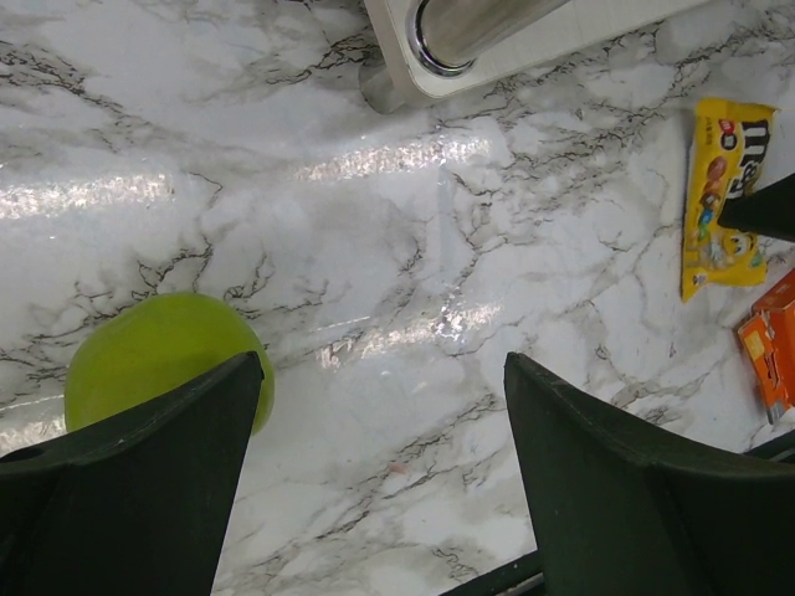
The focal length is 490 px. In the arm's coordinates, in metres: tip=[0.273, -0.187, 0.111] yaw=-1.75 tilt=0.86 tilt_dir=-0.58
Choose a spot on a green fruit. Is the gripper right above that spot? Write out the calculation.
Green fruit: pixel (169, 338)
Spot straight below the gripper: (305, 324)
Error right in the image ≈ -0.059 m
Error up in the image ≈ 0.007 m, after correcting for the viewing angle (in raw pixels, the point is below the landing spot)
Image right, in the arm's axes = (cos(yaw), sin(yaw)) = (cos(-1.75), sin(-1.75)) = (-0.178, -0.984)
Image up, in the arm's axes = (-sin(yaw), cos(yaw)) = (0.984, -0.178)
Move = error right × image right + error up × image up = -0.059 × (-0.178, -0.984) + 0.007 × (0.984, -0.178) = (0.017, 0.057) m
Target = tip + move = (0.273, -0.187) + (0.017, 0.057) = (0.290, -0.130) m
Distance to move = √(0.017² + 0.057²) = 0.059 m
Lined up (within 0.02 m)? 0.059 ≥ 0.02, so no
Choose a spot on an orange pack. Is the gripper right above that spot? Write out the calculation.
Orange pack: pixel (768, 332)
Spot straight below the gripper: (305, 324)
Error right in the image ≈ 0.354 m
Error up in the image ≈ -0.027 m
Image right, in the arm's axes = (cos(yaw), sin(yaw)) = (cos(-1.75), sin(-1.75)) = (-0.178, -0.984)
Image up, in the arm's axes = (-sin(yaw), cos(yaw)) = (0.984, -0.178)
Move = error right × image right + error up × image up = 0.354 × (-0.178, -0.984) + (-0.027) × (0.984, -0.178) = (-0.090, -0.344) m
Target = tip + move = (0.273, -0.187) + (-0.090, -0.344) = (0.183, -0.531) m
Distance to move = √((-0.090)² + (-0.344)²) = 0.356 m
Lined up (within 0.02 m)? 0.356 ≥ 0.02, so no
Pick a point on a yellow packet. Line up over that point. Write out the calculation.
Yellow packet: pixel (733, 130)
Spot straight below the gripper: (305, 324)
Error right in the image ≈ 0.278 m
Error up in the image ≈ 0.113 m
Image right, in the arm's axes = (cos(yaw), sin(yaw)) = (cos(-1.75), sin(-1.75)) = (-0.178, -0.984)
Image up, in the arm's axes = (-sin(yaw), cos(yaw)) = (0.984, -0.178)
Move = error right × image right + error up × image up = 0.278 × (-0.178, -0.984) + 0.113 × (0.984, -0.178) = (0.062, -0.294) m
Target = tip + move = (0.273, -0.187) + (0.062, -0.294) = (0.335, -0.481) m
Distance to move = √(0.062² + (-0.294)²) = 0.300 m
Lined up already (within 0.02 m)? 0.300 ≥ 0.02, so no
